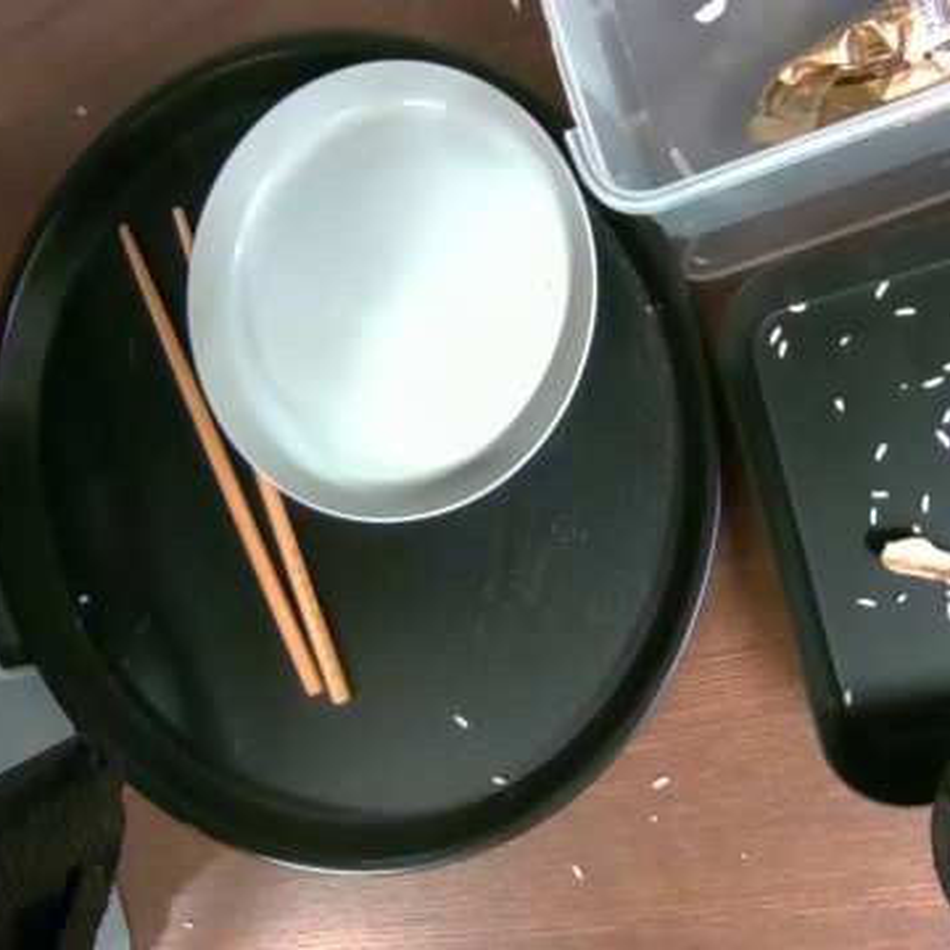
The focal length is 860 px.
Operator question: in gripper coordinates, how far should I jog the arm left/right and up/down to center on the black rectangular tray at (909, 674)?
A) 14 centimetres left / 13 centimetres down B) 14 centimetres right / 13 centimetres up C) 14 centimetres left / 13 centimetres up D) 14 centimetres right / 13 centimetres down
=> D
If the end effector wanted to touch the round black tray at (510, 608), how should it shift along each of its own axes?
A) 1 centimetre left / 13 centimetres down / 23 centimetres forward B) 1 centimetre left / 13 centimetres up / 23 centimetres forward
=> A
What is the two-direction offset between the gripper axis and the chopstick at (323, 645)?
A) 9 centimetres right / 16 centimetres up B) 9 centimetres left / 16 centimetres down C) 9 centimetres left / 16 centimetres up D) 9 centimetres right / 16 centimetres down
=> B
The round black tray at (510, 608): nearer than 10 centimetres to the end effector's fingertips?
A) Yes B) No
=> B
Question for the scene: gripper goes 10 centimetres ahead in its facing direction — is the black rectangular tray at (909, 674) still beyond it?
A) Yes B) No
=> A
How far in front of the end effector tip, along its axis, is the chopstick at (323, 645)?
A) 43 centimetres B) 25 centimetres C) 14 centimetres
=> B
